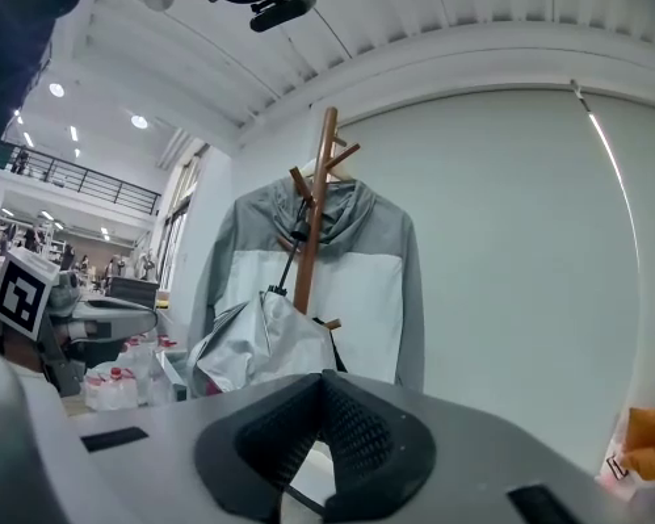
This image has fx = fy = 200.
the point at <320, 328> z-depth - 13.2 inches
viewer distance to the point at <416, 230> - 36.4 inches
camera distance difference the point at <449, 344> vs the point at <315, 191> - 10.5 inches
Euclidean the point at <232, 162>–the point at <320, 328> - 94.9 inches
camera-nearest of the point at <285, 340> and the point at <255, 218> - The point at <285, 340>
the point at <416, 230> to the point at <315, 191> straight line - 26.4 inches
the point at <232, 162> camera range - 81.0 inches
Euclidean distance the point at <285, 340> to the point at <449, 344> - 29.1 inches
